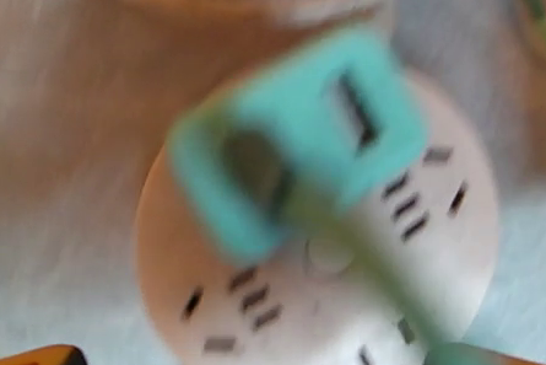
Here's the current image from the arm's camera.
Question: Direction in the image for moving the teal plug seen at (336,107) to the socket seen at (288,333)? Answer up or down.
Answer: down

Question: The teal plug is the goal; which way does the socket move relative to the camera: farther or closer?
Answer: closer

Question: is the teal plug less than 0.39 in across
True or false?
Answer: false

